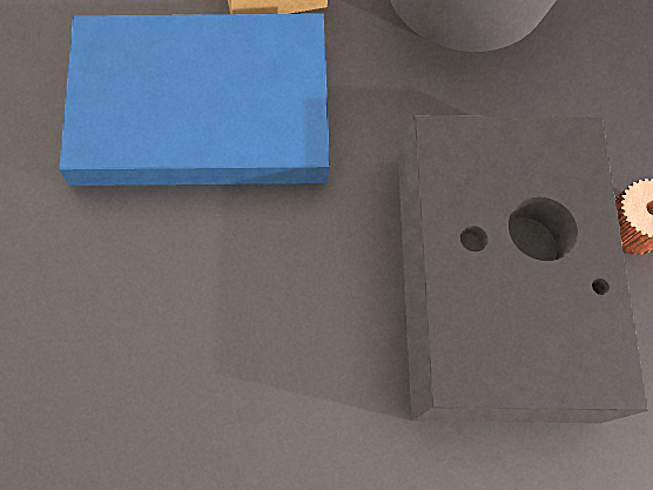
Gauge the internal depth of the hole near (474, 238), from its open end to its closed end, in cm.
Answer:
0.9
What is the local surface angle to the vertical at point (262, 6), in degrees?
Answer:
0
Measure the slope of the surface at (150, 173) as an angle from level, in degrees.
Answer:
88
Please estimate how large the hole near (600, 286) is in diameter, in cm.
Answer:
0.8
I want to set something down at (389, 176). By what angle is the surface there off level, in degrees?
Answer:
0
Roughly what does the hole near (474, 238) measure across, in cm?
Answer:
1.3
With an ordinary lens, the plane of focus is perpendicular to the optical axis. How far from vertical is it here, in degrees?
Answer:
69
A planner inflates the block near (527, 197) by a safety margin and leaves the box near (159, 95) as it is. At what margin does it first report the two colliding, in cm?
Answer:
3.9
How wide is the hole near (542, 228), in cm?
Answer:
3.1
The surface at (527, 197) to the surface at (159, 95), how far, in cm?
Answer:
19.2
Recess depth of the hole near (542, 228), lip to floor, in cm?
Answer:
2.4
